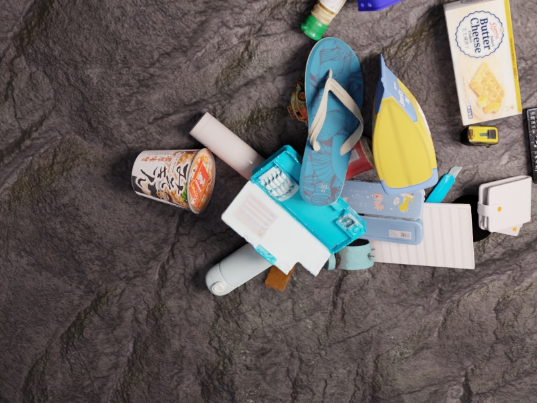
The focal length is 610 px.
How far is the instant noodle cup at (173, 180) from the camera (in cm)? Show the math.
Edge pixels: (131, 179), (215, 179)
Actual span ≈ 15.8 cm
Apparent span = 215 - 131 = 84 px
Depth = focal length · actual span / apparent span = 610 · 15.8 / 84 = 114.7 cm
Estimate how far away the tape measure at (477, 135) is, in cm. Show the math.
Edge pixels: (460, 134), (498, 136)
Actual span ≈ 6.9 cm
Apparent span = √((498 - 460)² + (136 - 134)²) = 38 px
Depth = focal length · actual span / apparent span = 610 · 6.9 / 38 = 110.8 cm
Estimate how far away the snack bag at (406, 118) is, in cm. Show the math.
Edge pixels: (380, 54), (403, 192)
Actual span ≈ 24.0 cm
Apparent span = √((403 - 380)² + (192 - 54)²) = 140 px
Depth = focal length · actual span / apparent span = 610 · 24.0 / 140 = 104.6 cm
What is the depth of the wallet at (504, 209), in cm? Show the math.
Edge pixels: (512, 177), (512, 235)
Actual span ≈ 11.0 cm
Apparent span = 235 - 177 = 58 px
Depth = focal length · actual span / apparent span = 610 · 11.0 / 58 = 115.7 cm
